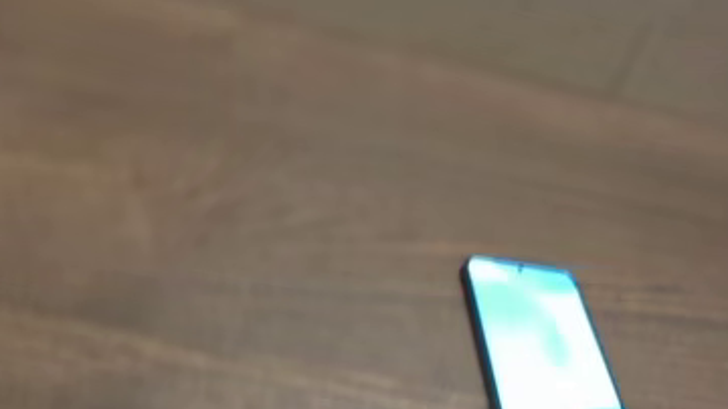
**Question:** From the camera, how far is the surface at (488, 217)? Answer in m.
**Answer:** 0.472 m.

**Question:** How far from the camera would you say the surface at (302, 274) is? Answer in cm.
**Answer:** 38.2 cm.

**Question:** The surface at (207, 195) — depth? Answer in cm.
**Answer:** 40.8 cm.

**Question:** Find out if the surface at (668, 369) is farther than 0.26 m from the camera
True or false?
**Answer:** True.

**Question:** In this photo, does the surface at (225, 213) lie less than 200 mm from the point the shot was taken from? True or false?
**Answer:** False.

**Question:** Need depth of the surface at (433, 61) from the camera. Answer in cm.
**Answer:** 62.5 cm.

